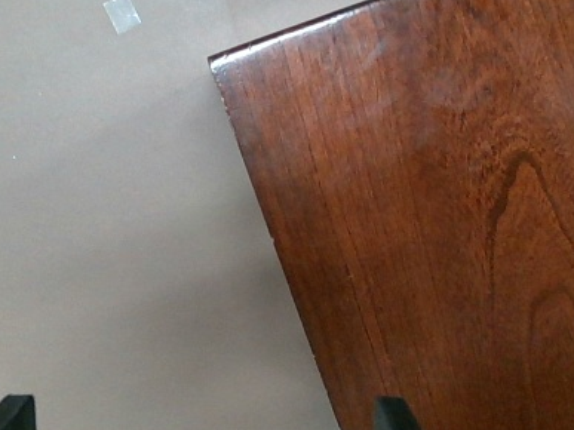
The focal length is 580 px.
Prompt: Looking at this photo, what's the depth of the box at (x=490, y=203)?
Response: Roughly 35.7 centimeters.

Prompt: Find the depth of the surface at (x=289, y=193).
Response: Roughly 34.0 centimeters.

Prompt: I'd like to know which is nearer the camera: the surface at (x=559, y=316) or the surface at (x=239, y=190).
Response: The surface at (x=559, y=316).

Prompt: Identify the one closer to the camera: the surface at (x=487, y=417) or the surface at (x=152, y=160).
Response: The surface at (x=487, y=417).

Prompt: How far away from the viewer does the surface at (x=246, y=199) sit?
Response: Roughly 54.7 centimeters.

